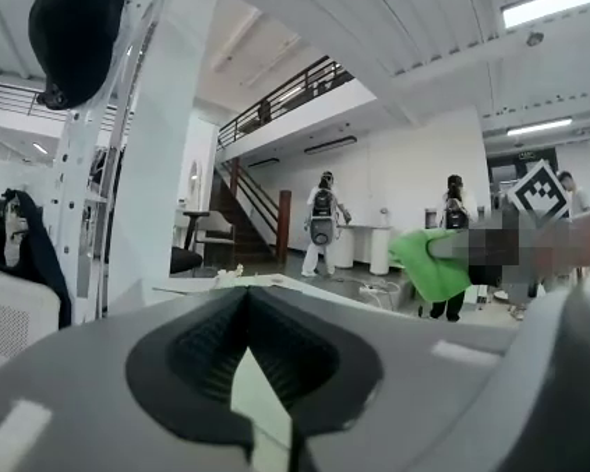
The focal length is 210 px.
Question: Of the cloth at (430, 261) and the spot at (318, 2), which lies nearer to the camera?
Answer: cloth at (430, 261)

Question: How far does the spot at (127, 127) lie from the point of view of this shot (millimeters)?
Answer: 541

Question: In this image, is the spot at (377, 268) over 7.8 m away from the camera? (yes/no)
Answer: no

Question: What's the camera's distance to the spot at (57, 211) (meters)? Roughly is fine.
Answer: 0.16

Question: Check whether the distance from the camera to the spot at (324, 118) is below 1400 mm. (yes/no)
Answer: no

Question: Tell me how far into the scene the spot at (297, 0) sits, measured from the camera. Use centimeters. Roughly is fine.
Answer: 105

